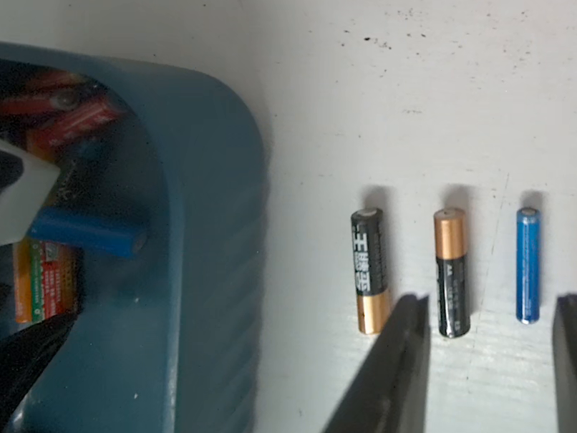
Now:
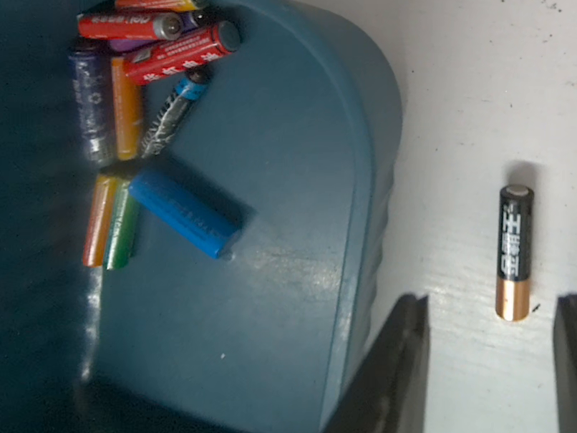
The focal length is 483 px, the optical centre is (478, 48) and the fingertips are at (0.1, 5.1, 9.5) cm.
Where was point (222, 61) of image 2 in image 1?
[115, 123]
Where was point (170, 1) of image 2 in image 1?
[62, 77]
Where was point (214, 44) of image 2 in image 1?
[102, 109]
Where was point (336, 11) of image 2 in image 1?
[208, 69]
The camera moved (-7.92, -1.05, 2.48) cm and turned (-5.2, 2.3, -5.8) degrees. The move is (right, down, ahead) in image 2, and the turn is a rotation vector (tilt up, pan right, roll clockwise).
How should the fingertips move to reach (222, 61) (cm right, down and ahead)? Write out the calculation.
Match in image 1: (115, 123)
Lens distortion: small
Corrected for the turn = (115, 123) rotated by (5.2, -2.3, 5.8) degrees = (83, 42)
Parallax in x = 83 - 222 = -139 px
Pixels from centre = 83 - 478 = -395 px
Depth = (focal length · move right - pixels from centre · move ahead) / parallax = (483 · (-7.92) - (-395) · 2.48) / (-139) = (-3825.36 - (-979.6)) / (-139) = -2845.76 / (-139) = 20.5 cm
Right of the camera = (x - centre x) · depth / focal length = (222 - 478) · 20.5 / 483 = -10.9 cm
Down from the camera = (y - centre y) · depth / focal length = (61 - 48) · 20.5 / 483 = 0.6 cm
Offset = (right, down, depth) - fingertips = (-10.9, 0.6, 20.5) - (0.1, 5.1, 9.5) = (-11.0, -4.5, 11.0) cm
Between the fingers? no
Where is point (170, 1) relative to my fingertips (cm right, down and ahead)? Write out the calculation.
Match in image 1: (62, 77)
Lens distortion: small
Corrected for the turn = (62, 77) rotated by (5.2, -2.3, 5.8) degrees = (27, -11)
Parallax in x = 27 - 170 = -143 px
Pixels from centre = 27 - 478 = -451 px
Depth = (focal length · move right - pixels from centre · move ahead) / parallax = (483 · (-7.92) - (-451) · 2.48) / (-143) = (-3825.36 - (-1118.48)) / (-143) = -2706.88 / (-143) = 18.9 cm
Right of the camera ≈ -12.1 cm
Down from the camera ≈ -1.7 cm
Offset = (right, down, depth) - fingertips = (-12.1, -1.7, 18.9) - (0.1, 5.1, 9.5) = (-12.2, -6.8, 9.4) cm
Between the fingers? no
